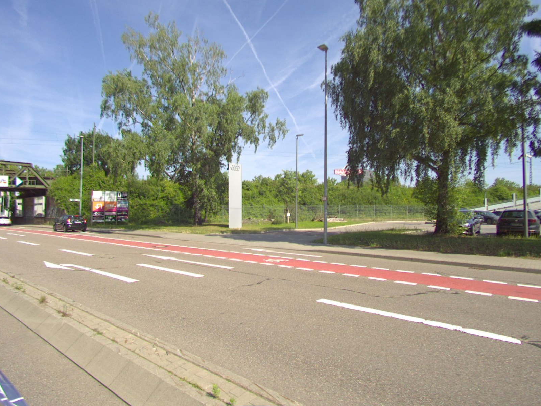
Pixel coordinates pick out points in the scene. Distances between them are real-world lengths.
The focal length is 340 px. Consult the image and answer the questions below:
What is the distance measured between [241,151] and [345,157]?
15158mm

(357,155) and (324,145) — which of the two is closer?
(324,145)

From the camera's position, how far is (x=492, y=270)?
10487 millimetres

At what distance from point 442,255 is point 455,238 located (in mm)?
4232

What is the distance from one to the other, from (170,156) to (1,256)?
69.0 feet

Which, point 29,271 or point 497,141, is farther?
point 497,141

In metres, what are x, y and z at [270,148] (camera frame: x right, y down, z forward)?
(-0.01, -4.98, 31.45)

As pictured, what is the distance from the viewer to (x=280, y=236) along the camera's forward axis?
24.4m

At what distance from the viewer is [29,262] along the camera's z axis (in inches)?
386

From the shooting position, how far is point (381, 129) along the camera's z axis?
49.6 ft

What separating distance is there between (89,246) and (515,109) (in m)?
19.3

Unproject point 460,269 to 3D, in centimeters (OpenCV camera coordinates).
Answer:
(591, 202, 1075)

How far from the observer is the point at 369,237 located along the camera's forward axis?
59.6 feet

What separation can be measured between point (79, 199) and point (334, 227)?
32.8 meters

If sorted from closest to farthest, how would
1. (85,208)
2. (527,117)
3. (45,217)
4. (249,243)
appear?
1. (527,117)
2. (249,243)
3. (85,208)
4. (45,217)

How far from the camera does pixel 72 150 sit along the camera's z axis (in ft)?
208

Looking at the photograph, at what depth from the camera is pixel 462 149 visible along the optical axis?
1475 centimetres

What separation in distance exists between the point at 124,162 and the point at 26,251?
1400 centimetres

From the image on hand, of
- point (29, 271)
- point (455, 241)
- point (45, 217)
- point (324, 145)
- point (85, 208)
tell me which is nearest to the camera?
point (29, 271)

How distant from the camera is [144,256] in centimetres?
1194

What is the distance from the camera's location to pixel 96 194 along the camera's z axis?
3776cm

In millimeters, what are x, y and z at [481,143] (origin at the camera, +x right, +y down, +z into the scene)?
(8434, -2296, 13882)

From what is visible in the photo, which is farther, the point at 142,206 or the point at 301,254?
the point at 142,206
